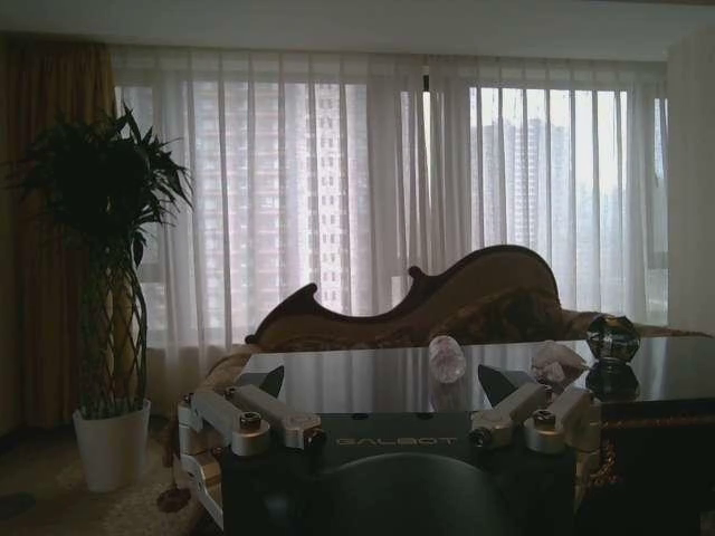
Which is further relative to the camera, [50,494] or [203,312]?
[203,312]

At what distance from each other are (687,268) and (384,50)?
2.18 m

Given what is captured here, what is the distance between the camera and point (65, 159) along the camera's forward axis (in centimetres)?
184.4

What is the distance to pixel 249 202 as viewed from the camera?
276.5 centimetres

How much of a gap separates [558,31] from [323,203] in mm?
1648

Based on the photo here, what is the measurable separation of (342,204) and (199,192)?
2.934ft

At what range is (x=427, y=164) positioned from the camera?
114.66 inches

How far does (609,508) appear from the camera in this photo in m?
0.71

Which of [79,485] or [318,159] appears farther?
[318,159]

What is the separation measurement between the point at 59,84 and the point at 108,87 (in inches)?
9.74

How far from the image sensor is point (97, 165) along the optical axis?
1862mm

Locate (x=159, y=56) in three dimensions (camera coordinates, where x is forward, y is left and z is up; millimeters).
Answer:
(2651, 1209, 1321)

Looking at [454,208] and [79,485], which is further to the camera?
[454,208]

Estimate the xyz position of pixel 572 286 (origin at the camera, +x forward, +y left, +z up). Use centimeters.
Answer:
(304.9, -149.3, -9.0)

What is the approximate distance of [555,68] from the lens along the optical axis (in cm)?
298.6

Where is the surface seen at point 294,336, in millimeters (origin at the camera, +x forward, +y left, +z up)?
(2076, 302, -298)

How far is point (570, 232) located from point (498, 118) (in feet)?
3.04

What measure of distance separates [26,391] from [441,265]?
8.499 feet

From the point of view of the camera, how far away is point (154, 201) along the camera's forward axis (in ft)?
7.02

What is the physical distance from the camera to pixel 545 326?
206.6 centimetres

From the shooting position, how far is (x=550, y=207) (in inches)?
118.69
